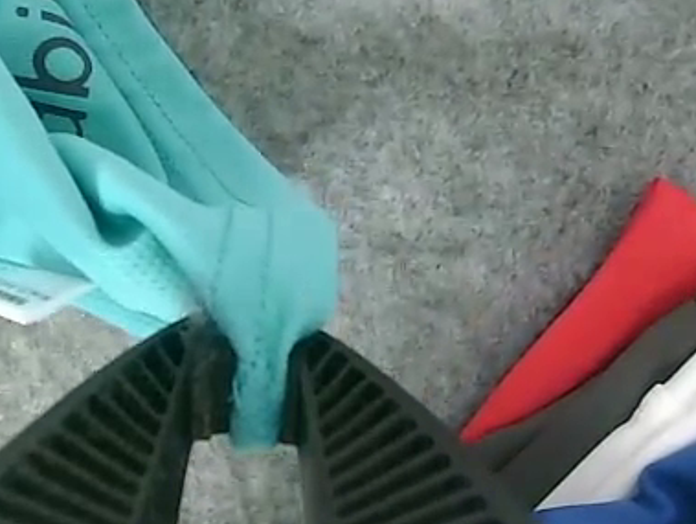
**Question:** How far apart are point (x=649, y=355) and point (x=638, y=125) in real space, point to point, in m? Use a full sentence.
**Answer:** Point (x=638, y=125) lies at a distance from point (x=649, y=355) of about 0.060 metres.

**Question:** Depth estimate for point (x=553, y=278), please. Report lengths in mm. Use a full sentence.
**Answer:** Looking through the camera, point (x=553, y=278) is about 231 millimetres away.

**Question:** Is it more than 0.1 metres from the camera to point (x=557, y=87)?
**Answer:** Yes

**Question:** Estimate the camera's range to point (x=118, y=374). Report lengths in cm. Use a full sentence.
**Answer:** The distance from the camera to point (x=118, y=374) is 11.0 centimetres.

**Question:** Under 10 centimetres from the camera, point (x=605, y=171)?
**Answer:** No

